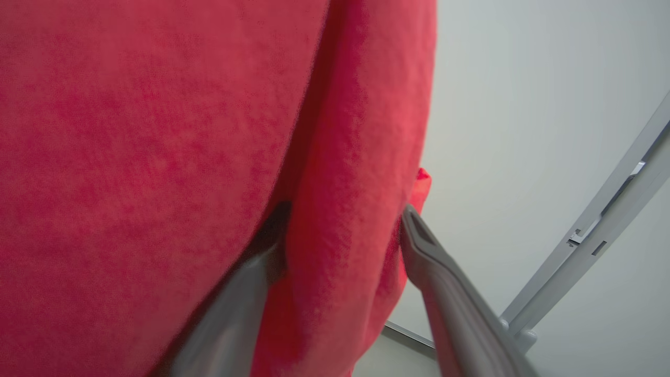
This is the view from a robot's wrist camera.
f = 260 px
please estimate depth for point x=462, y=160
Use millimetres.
507 millimetres

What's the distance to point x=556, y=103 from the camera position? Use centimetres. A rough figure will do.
43 centimetres

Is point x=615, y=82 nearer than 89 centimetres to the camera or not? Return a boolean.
true

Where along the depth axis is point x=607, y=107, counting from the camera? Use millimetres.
408 millimetres

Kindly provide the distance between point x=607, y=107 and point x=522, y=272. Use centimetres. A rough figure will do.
35 centimetres

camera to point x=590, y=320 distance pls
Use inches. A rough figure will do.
21 inches

